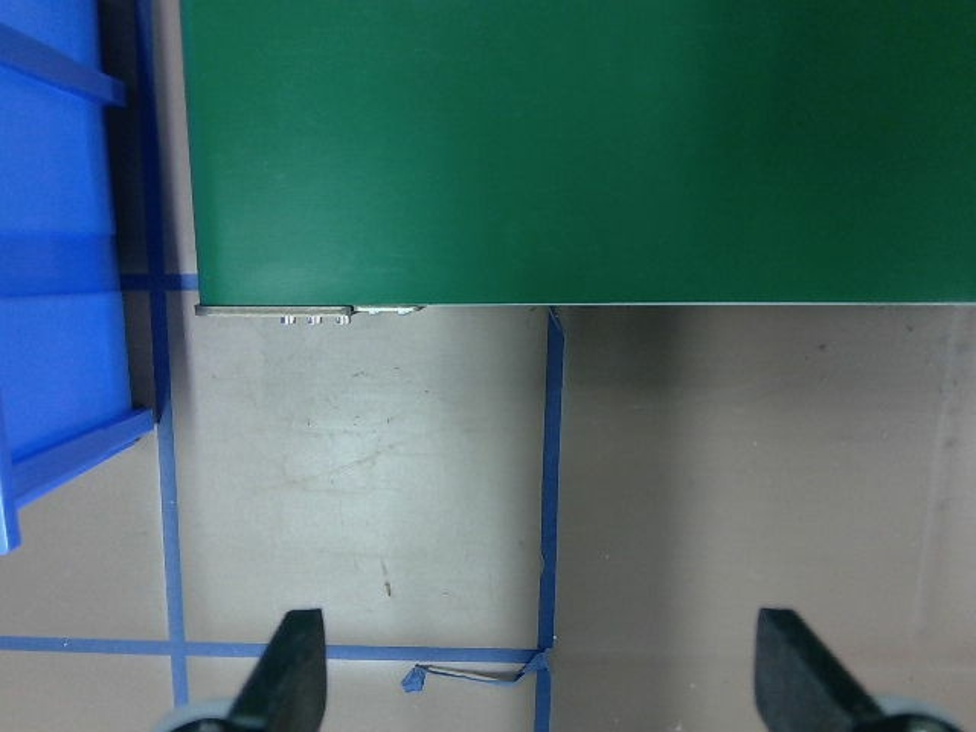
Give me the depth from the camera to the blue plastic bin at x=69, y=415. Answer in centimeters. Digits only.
36.5
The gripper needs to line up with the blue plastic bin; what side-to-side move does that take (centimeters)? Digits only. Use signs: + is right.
-23.3
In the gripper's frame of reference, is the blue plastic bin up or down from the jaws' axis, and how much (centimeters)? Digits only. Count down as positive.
-1.0
